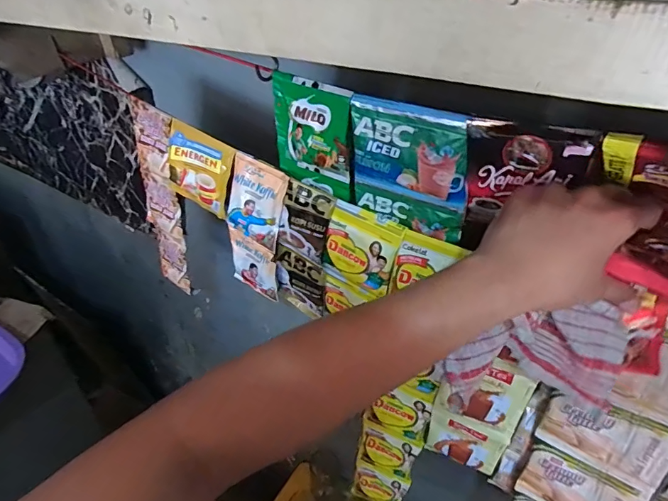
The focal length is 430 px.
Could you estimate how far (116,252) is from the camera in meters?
1.179

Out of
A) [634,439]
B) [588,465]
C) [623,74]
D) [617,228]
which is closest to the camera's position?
[623,74]

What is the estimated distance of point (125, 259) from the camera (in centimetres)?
118.2

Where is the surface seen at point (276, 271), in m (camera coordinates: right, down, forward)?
(-0.080, 0.029, 0.586)

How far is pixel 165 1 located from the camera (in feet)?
0.899

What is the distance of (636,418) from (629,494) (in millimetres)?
114

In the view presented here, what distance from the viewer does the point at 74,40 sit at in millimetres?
597

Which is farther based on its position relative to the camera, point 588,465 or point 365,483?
point 365,483

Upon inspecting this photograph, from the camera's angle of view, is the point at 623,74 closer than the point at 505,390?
Yes

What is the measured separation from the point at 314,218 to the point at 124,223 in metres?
0.777

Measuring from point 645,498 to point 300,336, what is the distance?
0.428 m

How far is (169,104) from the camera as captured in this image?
0.801m

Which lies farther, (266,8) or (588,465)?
(588,465)

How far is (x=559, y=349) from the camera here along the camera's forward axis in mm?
399

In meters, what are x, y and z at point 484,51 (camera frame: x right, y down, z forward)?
(0.067, -0.089, 0.199)

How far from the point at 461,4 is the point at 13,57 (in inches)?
25.04

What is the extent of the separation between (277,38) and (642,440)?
48.2 cm

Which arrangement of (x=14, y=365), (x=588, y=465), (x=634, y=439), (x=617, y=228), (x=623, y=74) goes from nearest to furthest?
(x=623, y=74) < (x=617, y=228) < (x=634, y=439) < (x=588, y=465) < (x=14, y=365)

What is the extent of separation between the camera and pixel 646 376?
1.279 feet

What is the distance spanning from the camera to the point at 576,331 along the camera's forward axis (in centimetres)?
37.1

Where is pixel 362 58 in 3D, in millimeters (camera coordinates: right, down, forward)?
(14, -100, 227)

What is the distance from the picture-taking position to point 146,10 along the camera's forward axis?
0.284 meters

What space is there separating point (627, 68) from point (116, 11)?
312mm
